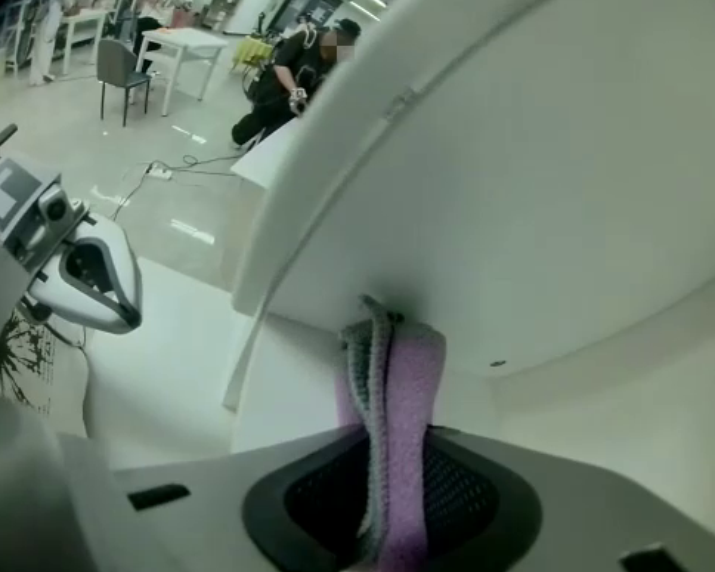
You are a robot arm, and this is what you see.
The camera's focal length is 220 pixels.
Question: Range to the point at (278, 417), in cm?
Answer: Roughly 9.5 centimeters from the viewpoint.

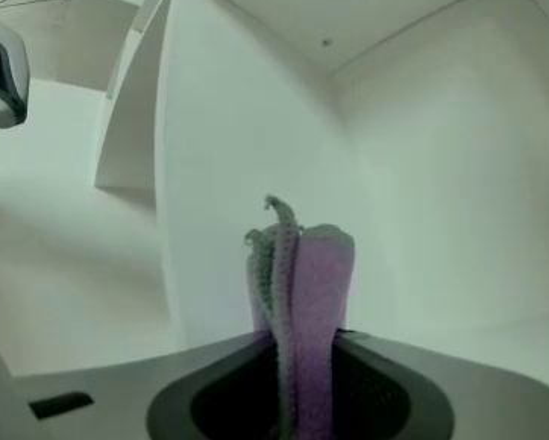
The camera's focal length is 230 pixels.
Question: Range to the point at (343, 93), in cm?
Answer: Roughly 30.1 centimeters from the viewpoint.

